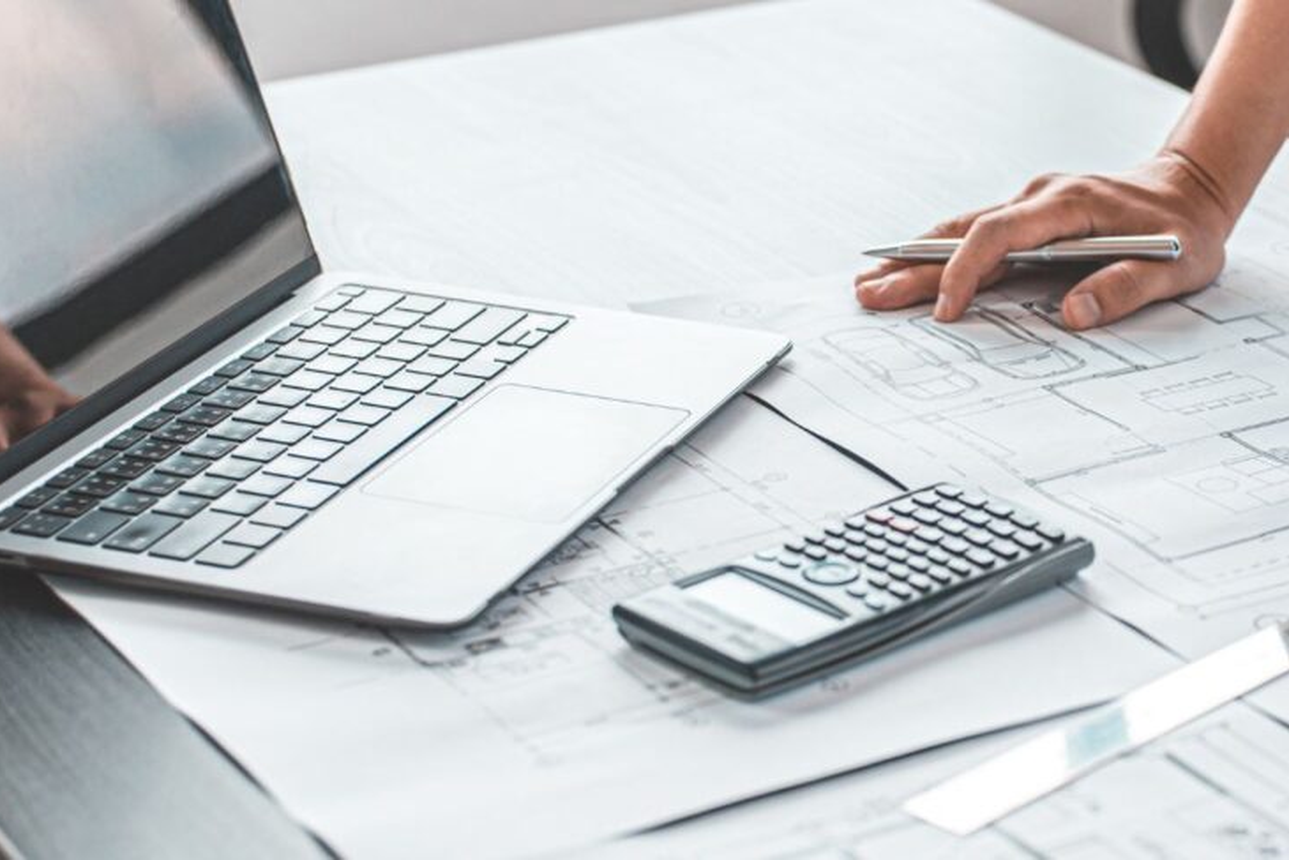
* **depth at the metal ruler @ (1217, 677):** 1.2 m
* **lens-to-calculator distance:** 1.2 m
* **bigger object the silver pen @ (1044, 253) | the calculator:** the calculator
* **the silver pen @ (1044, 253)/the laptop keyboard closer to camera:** the laptop keyboard
